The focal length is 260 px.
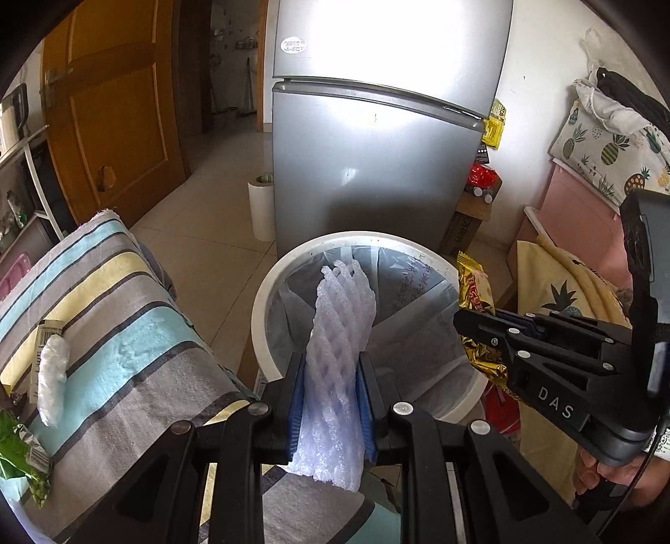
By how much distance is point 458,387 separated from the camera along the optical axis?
0.228 metres

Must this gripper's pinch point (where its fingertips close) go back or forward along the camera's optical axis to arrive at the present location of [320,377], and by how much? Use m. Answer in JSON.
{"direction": "back", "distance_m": 0.030}

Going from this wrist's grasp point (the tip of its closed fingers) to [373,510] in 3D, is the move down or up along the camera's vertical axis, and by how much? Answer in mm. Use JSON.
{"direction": "down", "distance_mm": 86}

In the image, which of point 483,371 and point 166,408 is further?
point 483,371

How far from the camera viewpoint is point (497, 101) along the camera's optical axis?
57.4 centimetres

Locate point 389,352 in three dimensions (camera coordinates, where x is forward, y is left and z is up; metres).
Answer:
(0.380, -0.087, -0.090)

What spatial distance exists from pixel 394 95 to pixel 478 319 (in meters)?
0.489

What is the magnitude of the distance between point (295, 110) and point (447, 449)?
624mm

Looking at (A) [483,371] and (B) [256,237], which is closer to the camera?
(A) [483,371]

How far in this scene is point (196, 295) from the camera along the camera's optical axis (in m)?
0.799

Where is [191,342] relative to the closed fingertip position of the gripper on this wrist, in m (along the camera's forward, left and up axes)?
(0.032, 0.101, -0.001)

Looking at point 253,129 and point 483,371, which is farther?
point 253,129

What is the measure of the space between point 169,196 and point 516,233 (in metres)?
1.898

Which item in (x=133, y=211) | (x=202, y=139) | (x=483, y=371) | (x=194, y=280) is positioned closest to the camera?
(x=483, y=371)

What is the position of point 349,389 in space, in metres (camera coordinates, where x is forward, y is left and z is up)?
(0.103, -0.007, -0.040)

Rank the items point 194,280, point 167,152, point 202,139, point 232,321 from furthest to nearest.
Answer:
point 202,139 > point 167,152 > point 194,280 > point 232,321

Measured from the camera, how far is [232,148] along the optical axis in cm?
173.7

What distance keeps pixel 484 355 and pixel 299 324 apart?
0.751 ft

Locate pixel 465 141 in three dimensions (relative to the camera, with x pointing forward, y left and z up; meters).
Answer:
(0.421, -0.281, 0.321)

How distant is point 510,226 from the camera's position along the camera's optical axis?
3.325 ft

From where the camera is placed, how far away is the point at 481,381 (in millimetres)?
198

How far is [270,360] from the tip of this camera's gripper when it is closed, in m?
0.086

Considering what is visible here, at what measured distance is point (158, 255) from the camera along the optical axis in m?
0.905

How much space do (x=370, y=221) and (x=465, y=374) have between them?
0.497 metres

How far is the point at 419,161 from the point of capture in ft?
1.604

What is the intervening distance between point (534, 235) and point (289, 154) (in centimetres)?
100.7

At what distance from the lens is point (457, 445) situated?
0.199ft
